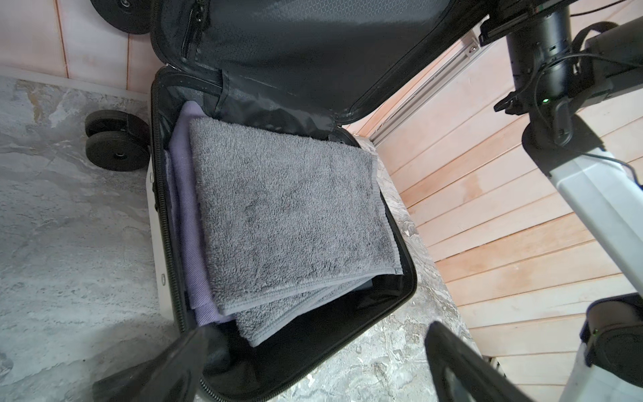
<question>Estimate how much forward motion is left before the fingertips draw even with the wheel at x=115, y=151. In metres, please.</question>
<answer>roughly 0.195 metres</answer>
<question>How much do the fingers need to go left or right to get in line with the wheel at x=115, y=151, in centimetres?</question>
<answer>left: 22.2 centimetres</answer>
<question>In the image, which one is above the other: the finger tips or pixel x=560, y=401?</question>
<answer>the finger tips</answer>
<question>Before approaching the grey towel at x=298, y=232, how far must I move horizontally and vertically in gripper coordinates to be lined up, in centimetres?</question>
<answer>left: 1.7 centimetres and down: 5.8 centimetres</answer>
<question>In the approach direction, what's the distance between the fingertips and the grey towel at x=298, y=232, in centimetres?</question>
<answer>roughly 16.7 centimetres</answer>
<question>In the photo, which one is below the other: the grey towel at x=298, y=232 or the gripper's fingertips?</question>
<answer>the gripper's fingertips</answer>
